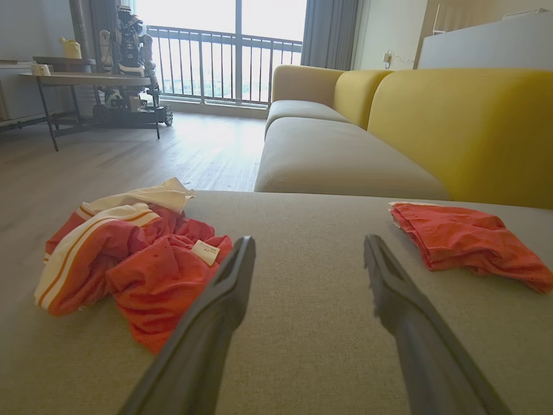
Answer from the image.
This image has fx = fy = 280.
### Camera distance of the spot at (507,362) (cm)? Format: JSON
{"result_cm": 24.1}

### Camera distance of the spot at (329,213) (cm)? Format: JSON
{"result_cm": 47.4}

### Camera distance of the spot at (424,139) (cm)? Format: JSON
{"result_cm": 98.0}

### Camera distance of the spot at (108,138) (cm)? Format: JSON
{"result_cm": 229.5}

